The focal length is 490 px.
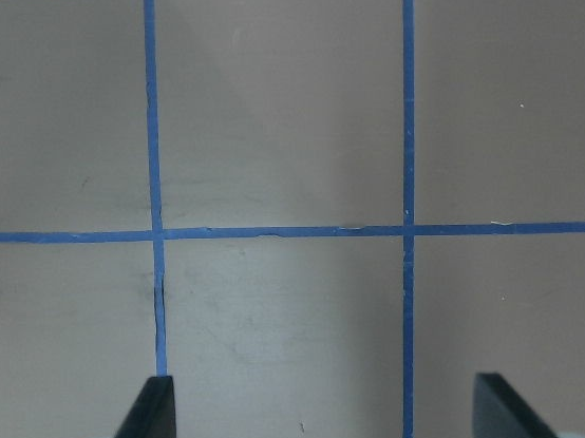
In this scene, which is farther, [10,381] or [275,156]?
[10,381]

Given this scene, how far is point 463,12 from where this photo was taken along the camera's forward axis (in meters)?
0.441

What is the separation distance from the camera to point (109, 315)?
480mm

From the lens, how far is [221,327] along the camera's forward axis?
0.478 metres

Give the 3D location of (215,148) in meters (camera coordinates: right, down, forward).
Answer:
(-0.073, -0.067, 0.461)

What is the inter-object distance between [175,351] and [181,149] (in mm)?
198

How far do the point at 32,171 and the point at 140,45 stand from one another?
0.161m

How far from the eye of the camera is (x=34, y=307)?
18.99 inches

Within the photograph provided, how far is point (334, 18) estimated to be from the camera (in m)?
0.445

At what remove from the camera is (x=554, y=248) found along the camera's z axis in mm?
459

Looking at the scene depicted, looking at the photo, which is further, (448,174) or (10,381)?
(10,381)

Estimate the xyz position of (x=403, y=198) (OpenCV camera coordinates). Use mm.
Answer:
(104, -19, 459)

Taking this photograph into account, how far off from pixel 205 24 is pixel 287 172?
158 millimetres

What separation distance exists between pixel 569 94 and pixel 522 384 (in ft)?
0.902

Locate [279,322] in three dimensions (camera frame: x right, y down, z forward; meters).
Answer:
(-0.013, 0.100, 0.475)

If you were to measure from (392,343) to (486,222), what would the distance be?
0.476 feet

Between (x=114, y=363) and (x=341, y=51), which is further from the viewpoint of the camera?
(x=114, y=363)

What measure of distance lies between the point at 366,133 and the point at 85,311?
0.324 m

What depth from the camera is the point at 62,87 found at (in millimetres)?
460

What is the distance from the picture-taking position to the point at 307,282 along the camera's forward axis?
47.0cm

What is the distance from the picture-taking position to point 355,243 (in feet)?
1.526
